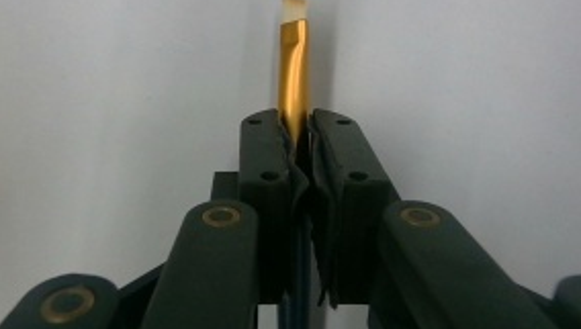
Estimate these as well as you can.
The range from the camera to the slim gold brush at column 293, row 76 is 10.0 centimetres.
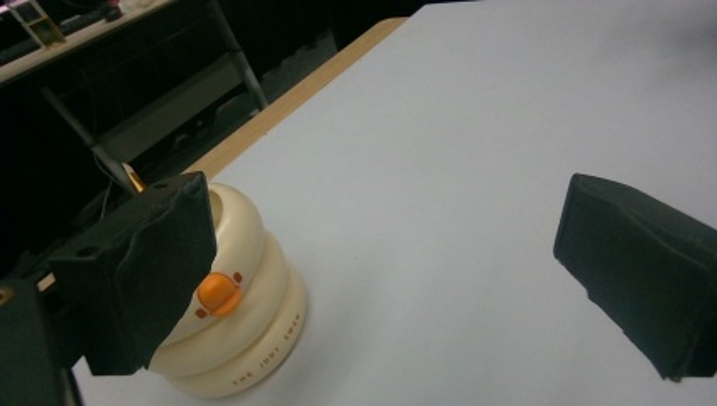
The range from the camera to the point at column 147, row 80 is 160.2 centimetres.
